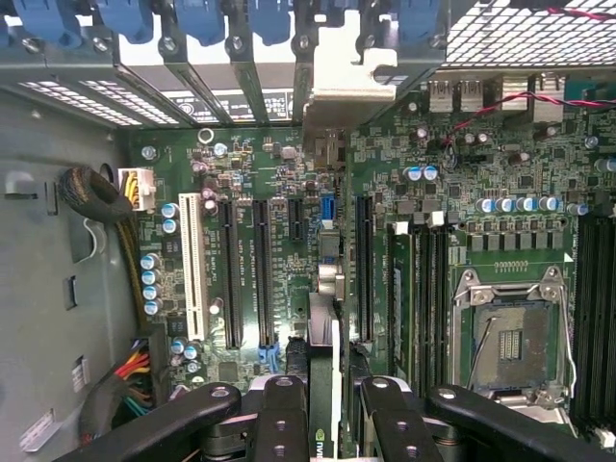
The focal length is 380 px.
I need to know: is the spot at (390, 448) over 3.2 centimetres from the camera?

Yes.

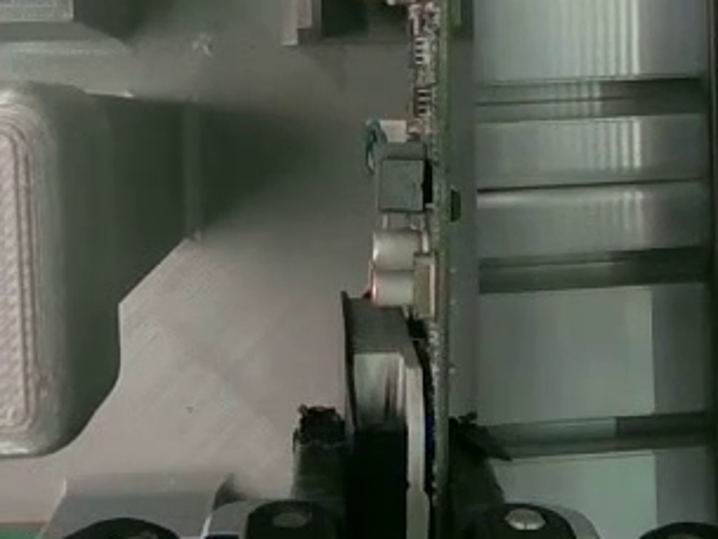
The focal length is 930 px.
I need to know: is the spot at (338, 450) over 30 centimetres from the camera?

No.

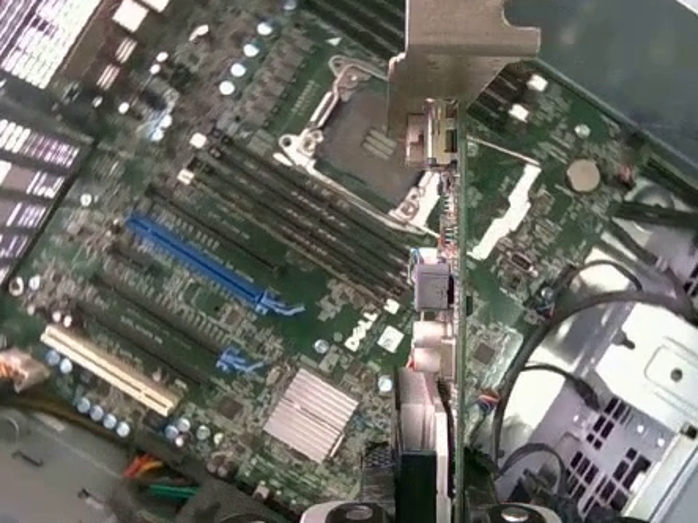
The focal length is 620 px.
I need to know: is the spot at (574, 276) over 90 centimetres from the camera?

No.

